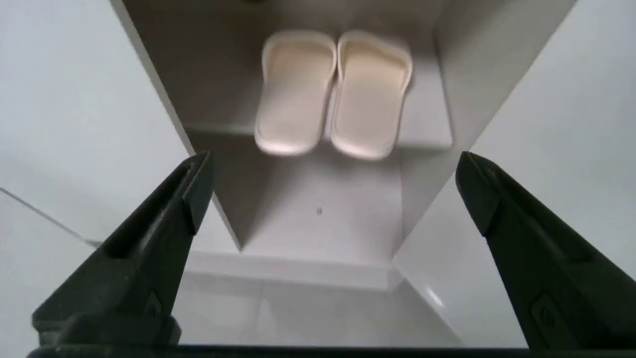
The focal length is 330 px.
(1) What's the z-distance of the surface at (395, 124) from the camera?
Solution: about 0.339 m
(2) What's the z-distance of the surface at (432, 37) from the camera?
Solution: about 0.417 m
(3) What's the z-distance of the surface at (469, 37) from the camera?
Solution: about 0.314 m
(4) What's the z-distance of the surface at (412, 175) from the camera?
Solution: about 0.479 m
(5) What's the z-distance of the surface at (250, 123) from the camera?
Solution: about 0.358 m
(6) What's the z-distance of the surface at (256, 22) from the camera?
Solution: about 0.448 m
